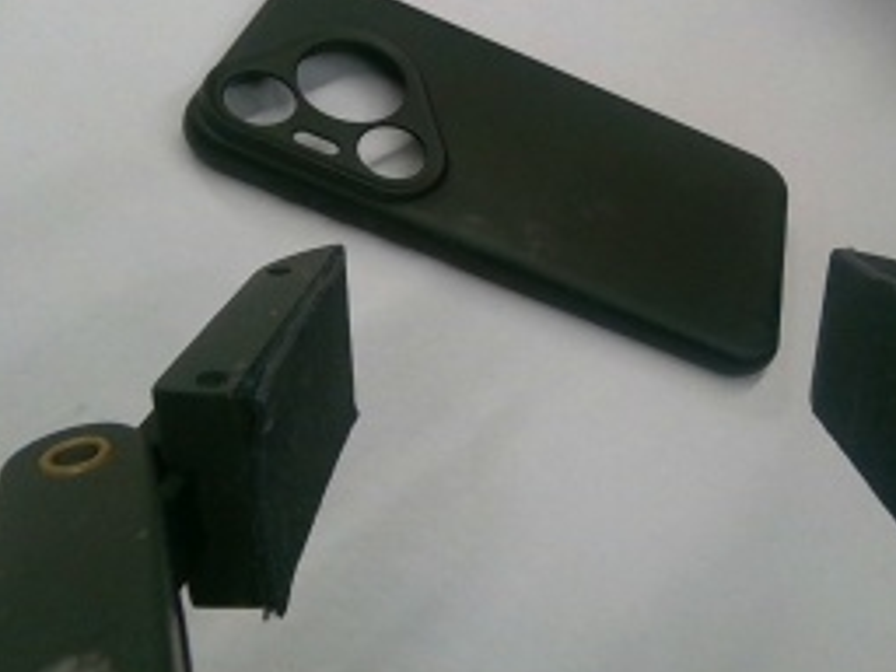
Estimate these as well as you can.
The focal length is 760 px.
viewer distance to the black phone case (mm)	208
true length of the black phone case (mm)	162
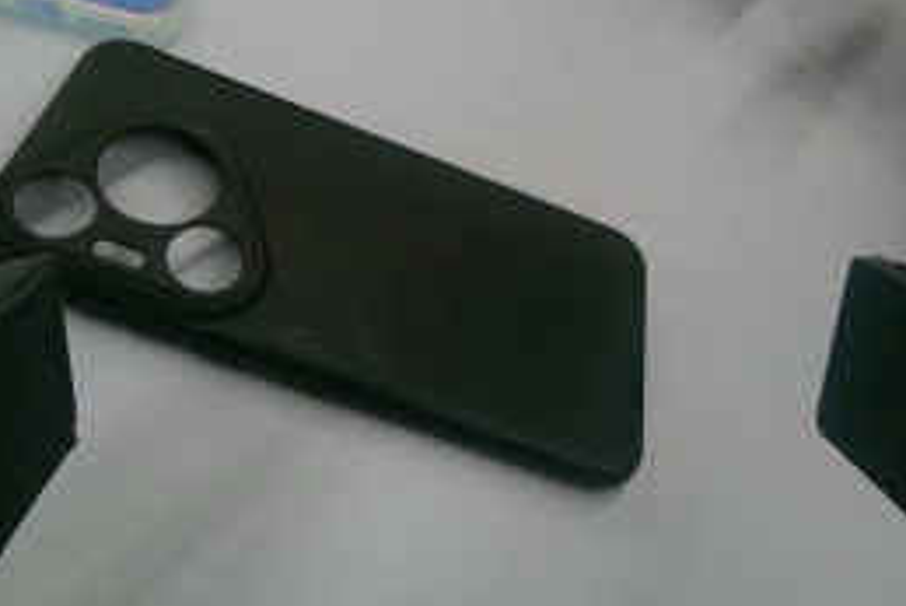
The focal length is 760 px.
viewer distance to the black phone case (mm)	188
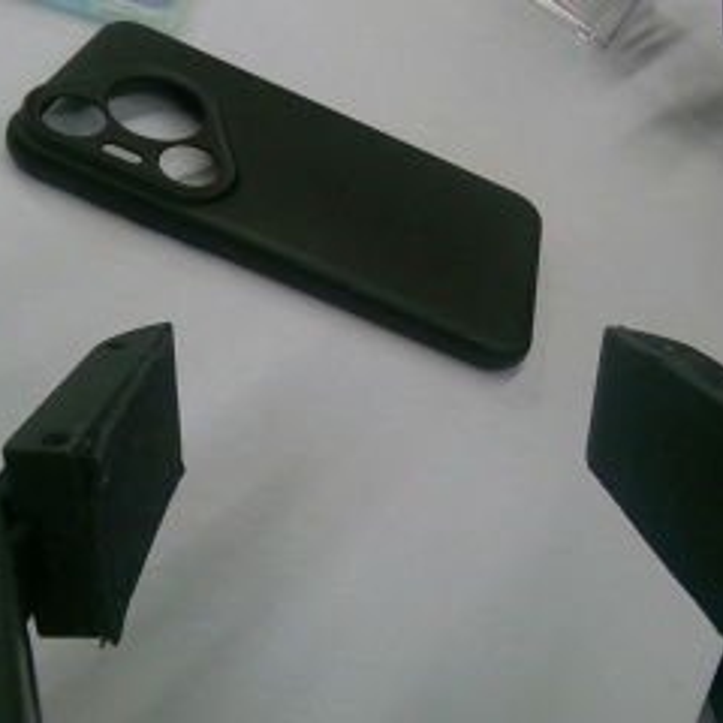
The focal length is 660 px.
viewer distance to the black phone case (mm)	202
